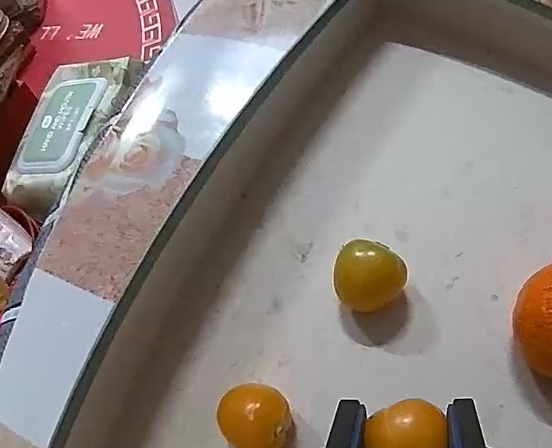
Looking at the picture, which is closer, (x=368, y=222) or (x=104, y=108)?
(x=368, y=222)

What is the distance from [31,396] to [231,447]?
0.087 metres

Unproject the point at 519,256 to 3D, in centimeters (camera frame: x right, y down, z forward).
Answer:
(8.4, 1.0, 15.4)

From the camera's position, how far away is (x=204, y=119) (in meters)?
0.203

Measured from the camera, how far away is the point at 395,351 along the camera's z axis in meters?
0.147

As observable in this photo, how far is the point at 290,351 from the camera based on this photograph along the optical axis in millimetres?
152

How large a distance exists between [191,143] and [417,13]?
11.6 cm

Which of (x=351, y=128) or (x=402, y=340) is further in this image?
(x=351, y=128)

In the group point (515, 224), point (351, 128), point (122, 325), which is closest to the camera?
point (122, 325)

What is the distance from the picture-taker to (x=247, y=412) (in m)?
0.129

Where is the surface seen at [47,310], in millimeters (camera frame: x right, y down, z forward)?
(-94, 30, 180)

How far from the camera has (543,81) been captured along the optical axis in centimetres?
18.7

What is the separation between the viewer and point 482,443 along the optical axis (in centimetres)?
8.4

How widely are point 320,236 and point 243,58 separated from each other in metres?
0.098

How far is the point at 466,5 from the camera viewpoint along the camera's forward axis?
0.613 feet

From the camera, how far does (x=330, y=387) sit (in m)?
0.145

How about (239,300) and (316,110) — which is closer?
(239,300)

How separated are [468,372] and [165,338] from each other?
3.98 inches

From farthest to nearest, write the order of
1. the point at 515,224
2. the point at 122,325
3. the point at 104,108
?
the point at 104,108, the point at 515,224, the point at 122,325

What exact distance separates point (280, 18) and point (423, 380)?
0.574ft

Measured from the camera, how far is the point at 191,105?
0.681 feet

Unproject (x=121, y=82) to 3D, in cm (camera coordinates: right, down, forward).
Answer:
(-14.3, -12.7, 41.2)

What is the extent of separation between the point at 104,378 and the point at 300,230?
0.082 meters
